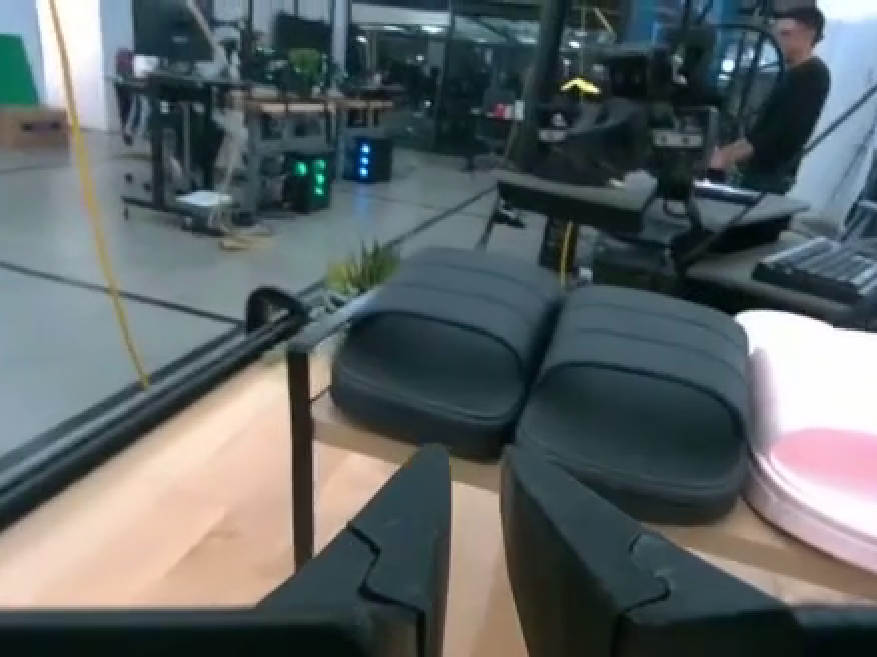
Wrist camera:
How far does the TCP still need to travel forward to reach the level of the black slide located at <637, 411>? 14.5 centimetres.
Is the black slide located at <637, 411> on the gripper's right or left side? Right.
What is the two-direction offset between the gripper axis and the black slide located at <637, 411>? 7.7 centimetres right / 5.2 centimetres down.
